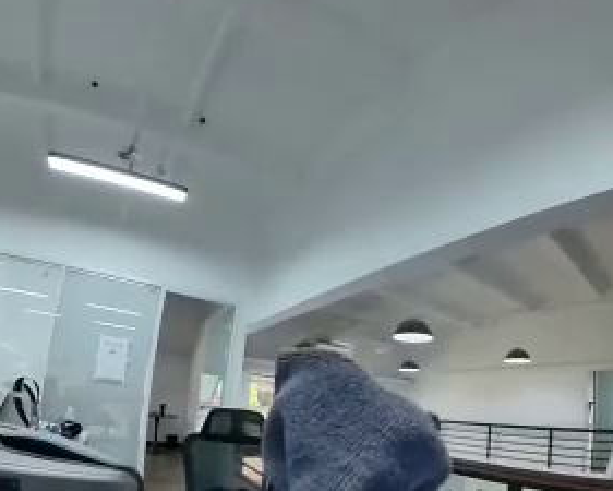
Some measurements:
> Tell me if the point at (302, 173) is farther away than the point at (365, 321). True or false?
False.
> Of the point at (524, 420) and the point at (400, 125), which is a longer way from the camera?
The point at (524, 420).
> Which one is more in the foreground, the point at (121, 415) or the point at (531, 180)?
The point at (531, 180).
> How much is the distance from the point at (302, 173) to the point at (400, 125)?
Approximately 1.36 m.
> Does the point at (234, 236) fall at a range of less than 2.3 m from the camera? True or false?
False.
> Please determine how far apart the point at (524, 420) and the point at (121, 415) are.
Approximately 6.32 m.
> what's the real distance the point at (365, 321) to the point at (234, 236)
Approximately 4.11 m.
